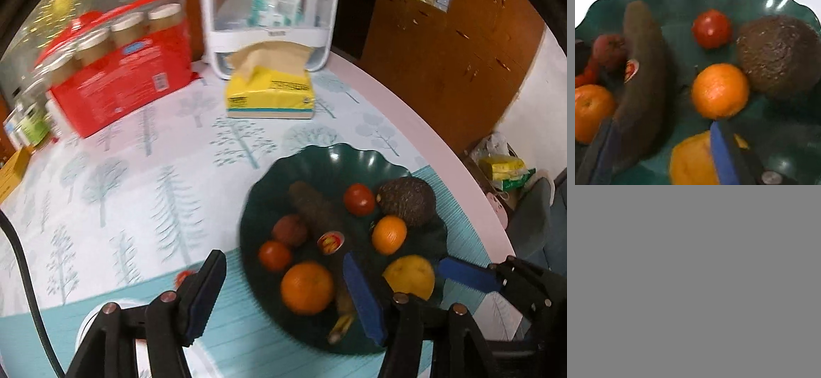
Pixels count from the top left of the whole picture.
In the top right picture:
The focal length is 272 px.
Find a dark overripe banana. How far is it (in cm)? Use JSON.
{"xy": [644, 86], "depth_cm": 18.2}
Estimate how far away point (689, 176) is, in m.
0.137
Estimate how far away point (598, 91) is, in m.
0.194
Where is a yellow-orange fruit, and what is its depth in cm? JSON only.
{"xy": [694, 176], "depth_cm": 13.5}
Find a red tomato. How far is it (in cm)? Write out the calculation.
Position in the image: (710, 28)
Opposite edges: (694, 38), (730, 21)
Size in the image = sqrt((730 - 694)^2 + (38 - 21)^2) = 40 px
True size: about 3.2 cm
Distance from the camera = focal length * true size / size in the image = 272 * 3.2 / 40 = 21.8 cm
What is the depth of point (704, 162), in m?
0.135
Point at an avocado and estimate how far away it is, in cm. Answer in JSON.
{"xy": [781, 55], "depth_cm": 15.6}
